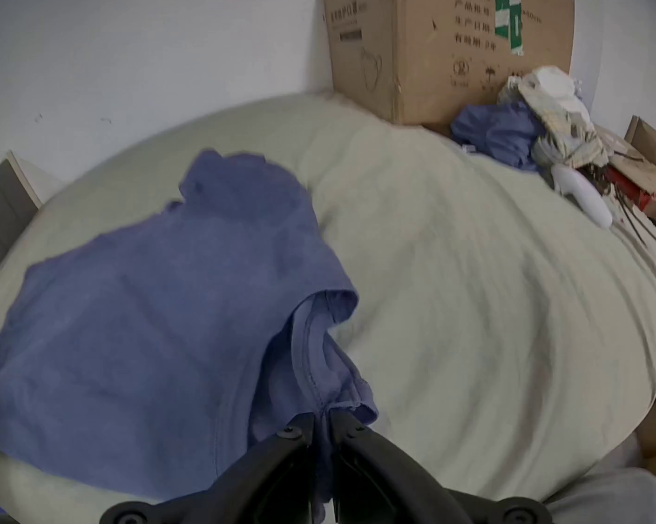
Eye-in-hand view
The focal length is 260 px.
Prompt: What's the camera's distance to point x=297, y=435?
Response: That's 7.6 cm.

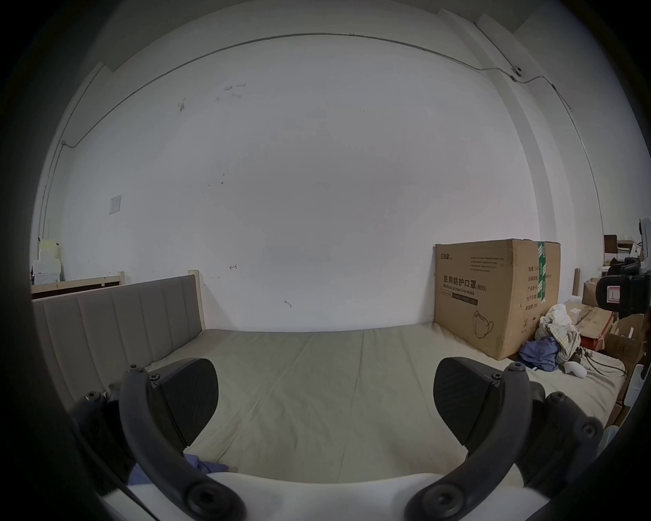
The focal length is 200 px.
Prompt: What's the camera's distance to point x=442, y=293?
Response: That's 104.5 cm.

